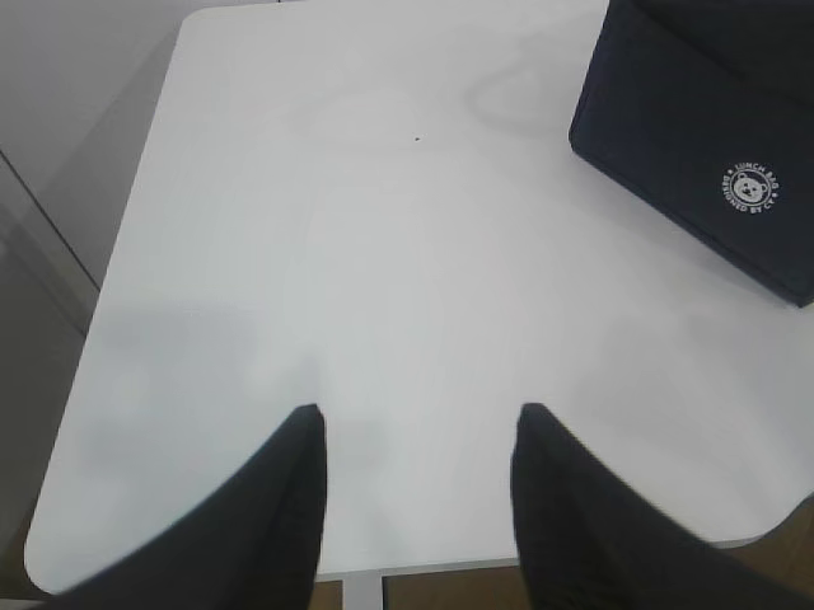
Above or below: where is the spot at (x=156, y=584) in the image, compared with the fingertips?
The spot at (x=156, y=584) appears below the fingertips in the image.
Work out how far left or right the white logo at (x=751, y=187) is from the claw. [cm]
18.9 cm right, approximately.
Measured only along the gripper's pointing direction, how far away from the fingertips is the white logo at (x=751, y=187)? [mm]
251 mm.
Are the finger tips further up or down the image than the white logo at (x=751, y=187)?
In the image, the finger tips appear further down.
